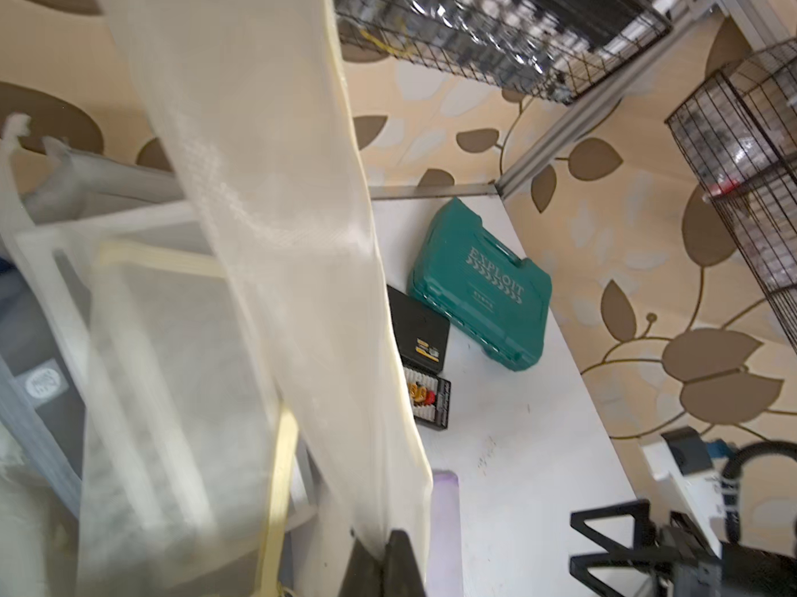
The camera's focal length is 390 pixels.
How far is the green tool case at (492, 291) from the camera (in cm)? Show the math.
Real size: about 23.8 cm
Edge pixels: (425, 240), (544, 331)
Size in pixels = sqrt((544 - 425)^2 + (331 - 240)^2) = 150 px
Distance from the camera = focal length * real size / size in pixels = 390 * 23.8 / 150 = 61.9 cm
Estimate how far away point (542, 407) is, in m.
0.643
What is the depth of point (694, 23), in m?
0.540
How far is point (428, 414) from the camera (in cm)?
51.7
